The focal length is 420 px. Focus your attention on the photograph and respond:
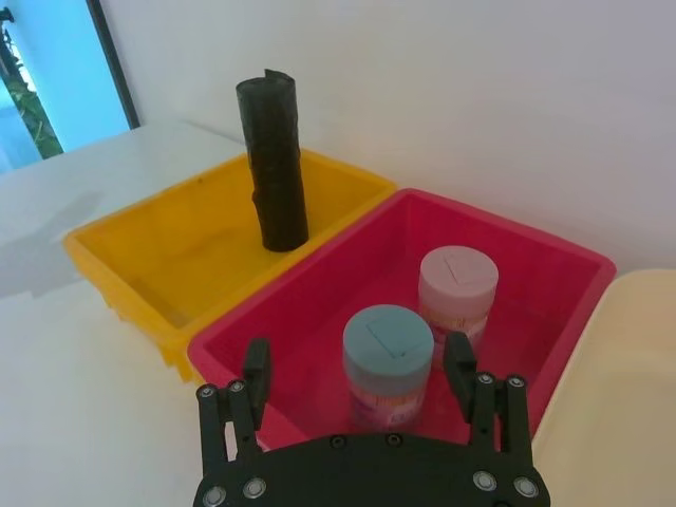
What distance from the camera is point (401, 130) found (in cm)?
42.0

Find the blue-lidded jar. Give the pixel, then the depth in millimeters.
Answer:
(388, 355), 212 millimeters

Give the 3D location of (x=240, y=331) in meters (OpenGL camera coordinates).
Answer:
(-0.063, -0.049, -0.263)

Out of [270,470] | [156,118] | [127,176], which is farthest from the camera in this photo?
[156,118]

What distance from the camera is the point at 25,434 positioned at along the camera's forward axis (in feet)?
0.922

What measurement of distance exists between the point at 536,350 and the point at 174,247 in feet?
1.086

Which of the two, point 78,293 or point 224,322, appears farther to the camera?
point 78,293

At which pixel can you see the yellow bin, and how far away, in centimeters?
(115,259), 36.7 centimeters

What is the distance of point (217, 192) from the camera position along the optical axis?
0.415 meters

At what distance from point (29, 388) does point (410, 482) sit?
32.8cm

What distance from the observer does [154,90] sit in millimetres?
709

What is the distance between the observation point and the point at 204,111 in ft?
2.106

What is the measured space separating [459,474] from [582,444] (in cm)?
20.5

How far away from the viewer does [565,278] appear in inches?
11.70

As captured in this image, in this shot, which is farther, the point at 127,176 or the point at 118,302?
the point at 127,176

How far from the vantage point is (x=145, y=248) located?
0.384 m

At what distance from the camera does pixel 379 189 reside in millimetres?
386

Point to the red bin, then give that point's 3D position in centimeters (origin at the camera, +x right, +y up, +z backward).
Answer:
(570, 265), at (16.3, -0.8, -29.1)

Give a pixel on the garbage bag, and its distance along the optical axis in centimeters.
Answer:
(273, 158), 34.5 centimeters

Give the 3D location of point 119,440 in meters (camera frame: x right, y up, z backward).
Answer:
(-0.146, -0.124, -0.273)

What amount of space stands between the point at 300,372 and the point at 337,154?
0.928ft
